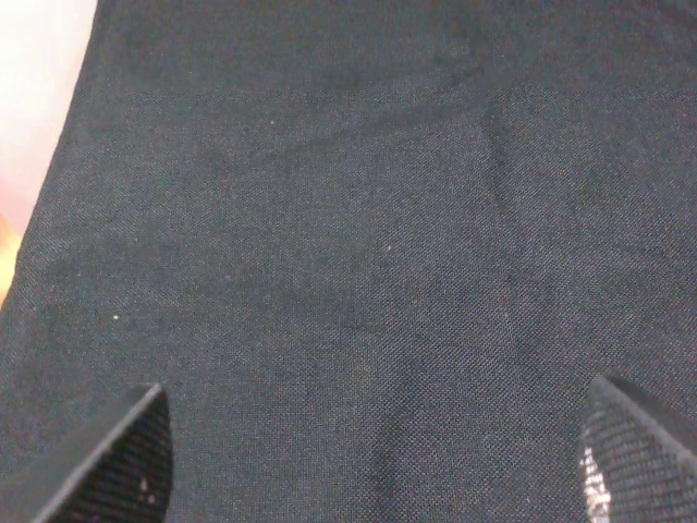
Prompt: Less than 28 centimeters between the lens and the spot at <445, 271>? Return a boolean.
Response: False

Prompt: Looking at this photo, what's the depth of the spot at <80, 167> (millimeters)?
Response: 462 millimeters.

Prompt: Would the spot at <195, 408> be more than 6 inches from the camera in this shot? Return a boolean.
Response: False

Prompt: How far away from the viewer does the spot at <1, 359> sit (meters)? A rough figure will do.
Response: 0.39 meters.

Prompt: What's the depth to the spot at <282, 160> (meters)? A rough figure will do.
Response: 0.46 meters.

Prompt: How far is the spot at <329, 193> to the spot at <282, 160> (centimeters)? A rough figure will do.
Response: 4 centimeters.

